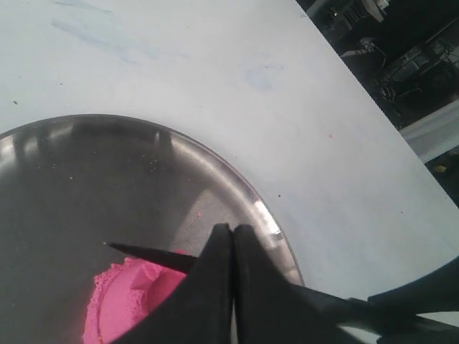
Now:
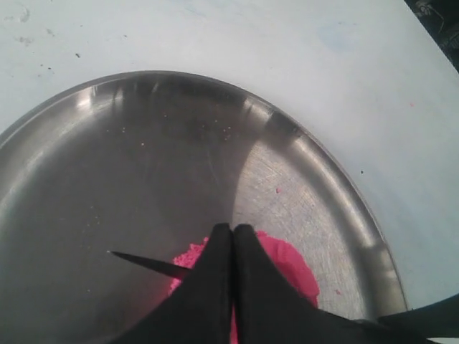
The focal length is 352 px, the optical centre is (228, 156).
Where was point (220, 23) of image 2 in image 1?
[152, 69]
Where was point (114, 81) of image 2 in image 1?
[43, 125]
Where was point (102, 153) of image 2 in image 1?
[33, 186]
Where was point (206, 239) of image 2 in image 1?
[128, 258]
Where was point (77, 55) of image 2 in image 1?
[15, 102]
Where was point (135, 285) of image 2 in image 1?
[59, 300]
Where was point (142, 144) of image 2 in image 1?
[70, 178]
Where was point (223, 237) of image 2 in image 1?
on the gripper
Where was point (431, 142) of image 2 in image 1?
[346, 168]
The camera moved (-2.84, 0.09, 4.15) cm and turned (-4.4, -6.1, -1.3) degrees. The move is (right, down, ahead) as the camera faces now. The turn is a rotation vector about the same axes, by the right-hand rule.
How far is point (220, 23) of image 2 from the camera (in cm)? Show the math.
Match in image 1: (152, 69)
Lens distortion: small
Corrected for the turn = (152, 69) rotated by (4.4, 6.1, 1.3) degrees = (192, 40)
Shift in x = 192 - 220 = -28 px
Pixels from centre = 192 - 228 = -36 px
Depth = (focal length * move right - pixels from centre * move ahead) / shift = (352 * (-2.84) - (-36) * 4.15) / (-28) = (-999.68 - (-149.4)) / (-28) = -850.28 / (-28) = 30.4 cm
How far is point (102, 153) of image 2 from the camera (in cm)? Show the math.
Match in image 1: (33, 186)
Lens distortion: small
Corrected for the turn = (33, 186) rotated by (4.4, 6.1, 1.3) degrees = (80, 154)
Shift in x = 80 - 102 = -22 px
Pixels from centre = 80 - 228 = -148 px
Depth = (focal length * move right - pixels from centre * move ahead) / shift = (352 * (-2.84) - (-148) * 4.15) / (-22) = (-999.68 - (-614.2)) / (-22) = -385.48 / (-22) = 17.5 cm
